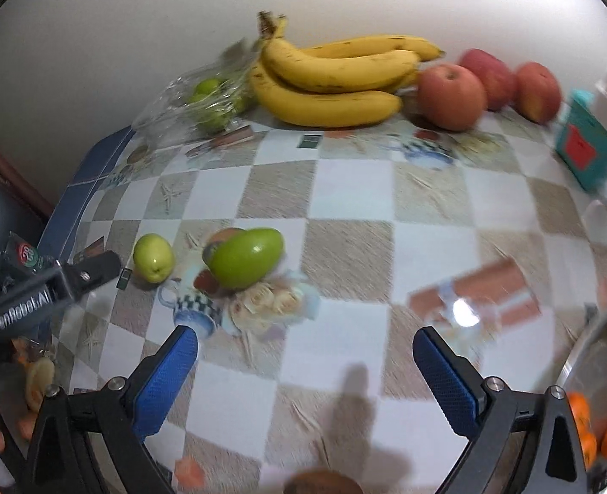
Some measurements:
From the viewpoint of this photo, point (250, 283) is 0.178 metres away.
Straight-line distance, point (451, 143) to point (295, 355): 0.228 metres.
Point (344, 193) sits 0.206 metres from the camera.
